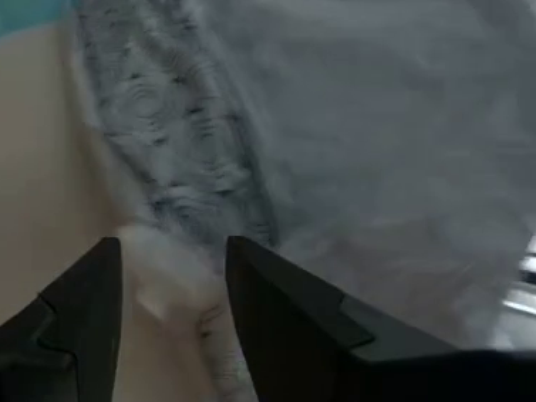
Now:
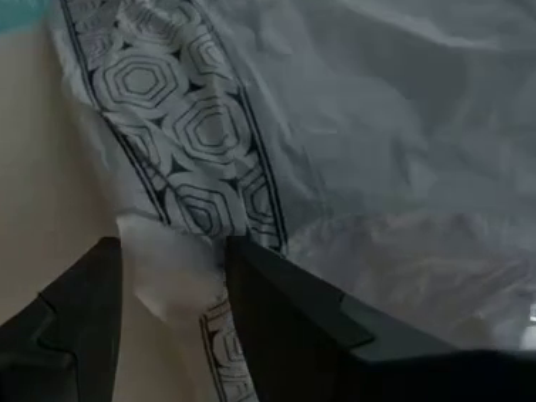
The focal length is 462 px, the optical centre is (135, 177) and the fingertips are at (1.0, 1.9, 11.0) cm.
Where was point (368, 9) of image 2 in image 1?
[359, 35]
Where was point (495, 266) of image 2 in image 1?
[462, 265]
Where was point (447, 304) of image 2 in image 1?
[424, 299]
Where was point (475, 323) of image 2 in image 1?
[450, 315]
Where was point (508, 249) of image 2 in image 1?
[476, 250]
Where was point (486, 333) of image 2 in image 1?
[460, 324]
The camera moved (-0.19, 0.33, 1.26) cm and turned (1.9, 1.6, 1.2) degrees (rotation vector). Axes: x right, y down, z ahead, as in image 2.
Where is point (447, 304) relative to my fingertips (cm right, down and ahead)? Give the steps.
Match in image 1: (424, 299)
Lens distortion: small
With the camera's turn undone = (424, 299) rotated by (-1.9, -1.6, -1.2) degrees = (411, 307)
Disparity in x = 411 - 447 = -36 px
Pixels from centre = 411 - 135 = 276 px
Depth = (focal length * move right - pixels from centre * move ahead) / disparity = (462 * (-0.19) - 276 * 1.26) / (-36) = (-87.78 - 347.76) / (-36) = -435.54 / (-36) = 12.1 cm
Right of the camera = (x - centre x) * depth / focal length = (447 - 135) * 12.1 / 462 = 8.2 cm
Down from the camera = (y - centre y) * depth / focal length = (304 - 177) * 12.1 / 462 = 3.3 cm
Offset = (right, down, depth) - fingertips = (8.2, 3.3, 12.1) - (1.0, 1.9, 11.0) = (7.2, 1.4, 1.1) cm
Between the fingers? no
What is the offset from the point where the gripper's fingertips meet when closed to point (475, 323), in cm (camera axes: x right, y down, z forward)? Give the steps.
Match in image 1: (450, 315)
Lens distortion: small
With the camera's turn undone = (450, 315) rotated by (-1.9, -1.6, -1.2) degrees = (437, 323)
Disparity in x = 437 - 475 = -38 px
Pixels from centre = 437 - 135 = 302 px
Depth = (focal length * move right - pixels from centre * move ahead) / disparity = (462 * (-0.19) - 302 * 1.26) / (-38) = (-87.78 - 380.52) / (-38) = -468.3 / (-38) = 12.3 cm
Right of the camera = (x - centre x) * depth / focal length = (475 - 135) * 12.3 / 462 = 9.1 cm
Down from the camera = (y - centre y) * depth / focal length = (323 - 177) * 12.3 / 462 = 3.9 cm
Offset = (right, down, depth) - fingertips = (9.1, 3.9, 12.3) - (1.0, 1.9, 11.0) = (8.1, 2.0, 1.3) cm
Between the fingers? no
